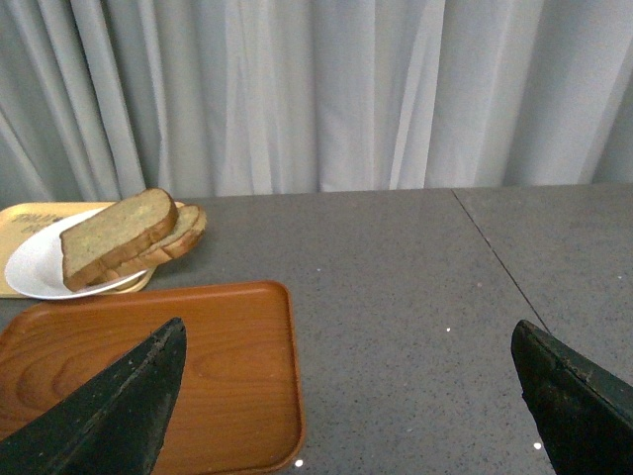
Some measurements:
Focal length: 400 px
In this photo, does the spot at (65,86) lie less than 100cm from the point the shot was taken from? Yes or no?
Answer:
Yes
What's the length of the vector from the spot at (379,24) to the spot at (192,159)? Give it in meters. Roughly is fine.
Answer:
~0.36m
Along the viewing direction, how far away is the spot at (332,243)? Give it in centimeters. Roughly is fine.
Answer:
~56cm
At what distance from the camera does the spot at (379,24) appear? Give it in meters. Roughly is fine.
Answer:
~0.53m
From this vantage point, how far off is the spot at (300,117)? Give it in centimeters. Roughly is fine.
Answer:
~63cm
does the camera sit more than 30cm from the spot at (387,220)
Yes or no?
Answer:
Yes
